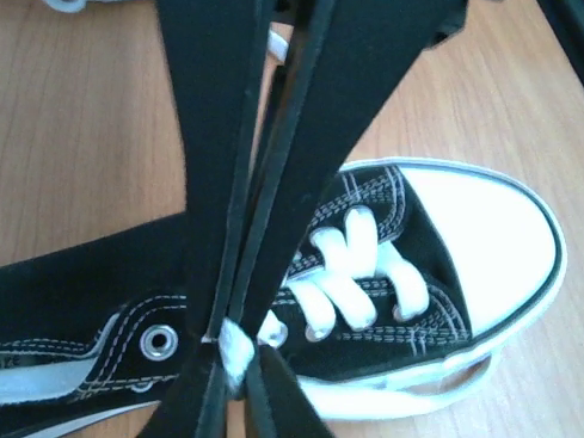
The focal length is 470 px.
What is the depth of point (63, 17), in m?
0.270
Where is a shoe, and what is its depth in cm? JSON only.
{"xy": [428, 260], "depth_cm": 16.1}
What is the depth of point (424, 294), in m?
0.151
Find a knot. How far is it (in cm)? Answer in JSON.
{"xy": [234, 344], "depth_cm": 8.2}
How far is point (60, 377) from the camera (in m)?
0.144
